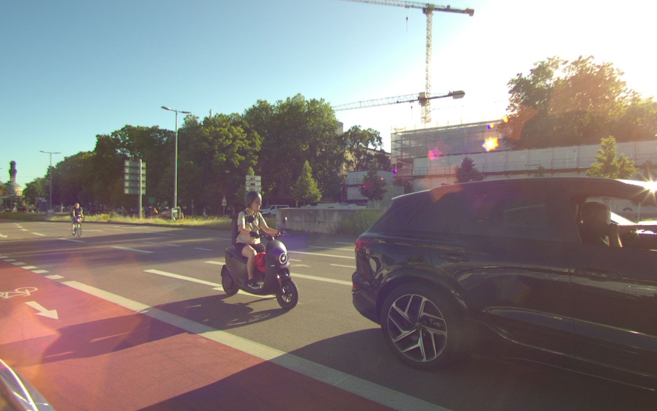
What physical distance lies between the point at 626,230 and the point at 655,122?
68050 millimetres

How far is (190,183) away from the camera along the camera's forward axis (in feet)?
208

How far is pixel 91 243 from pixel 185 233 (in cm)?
527

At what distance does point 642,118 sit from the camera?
1840 inches

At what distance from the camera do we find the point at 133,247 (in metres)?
13.7

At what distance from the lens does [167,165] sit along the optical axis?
73.9 m

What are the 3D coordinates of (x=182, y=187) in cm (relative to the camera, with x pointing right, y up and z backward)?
(-2314, 279, -5935)

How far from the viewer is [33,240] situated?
17.3 meters

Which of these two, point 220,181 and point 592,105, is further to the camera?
point 220,181

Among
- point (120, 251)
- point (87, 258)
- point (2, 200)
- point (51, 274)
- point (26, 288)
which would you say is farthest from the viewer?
point (2, 200)

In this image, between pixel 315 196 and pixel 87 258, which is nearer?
pixel 87 258

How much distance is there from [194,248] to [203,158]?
185 feet

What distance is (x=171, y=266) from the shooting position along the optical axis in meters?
9.34

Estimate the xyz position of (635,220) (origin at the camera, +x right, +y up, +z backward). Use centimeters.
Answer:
(295, -14, -370)

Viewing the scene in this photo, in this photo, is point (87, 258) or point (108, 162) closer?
point (87, 258)

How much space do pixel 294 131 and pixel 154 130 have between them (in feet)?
93.7

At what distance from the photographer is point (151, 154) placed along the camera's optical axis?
73.4 metres

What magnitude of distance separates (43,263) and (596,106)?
185 ft

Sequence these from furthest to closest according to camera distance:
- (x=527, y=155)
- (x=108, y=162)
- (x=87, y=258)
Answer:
1. (x=108, y=162)
2. (x=527, y=155)
3. (x=87, y=258)

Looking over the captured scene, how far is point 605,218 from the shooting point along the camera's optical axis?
3349 mm

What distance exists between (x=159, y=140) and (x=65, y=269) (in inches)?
2864

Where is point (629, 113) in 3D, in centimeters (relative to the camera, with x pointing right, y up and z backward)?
(3568, 1056, -4526)

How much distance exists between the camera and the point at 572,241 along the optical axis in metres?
2.76
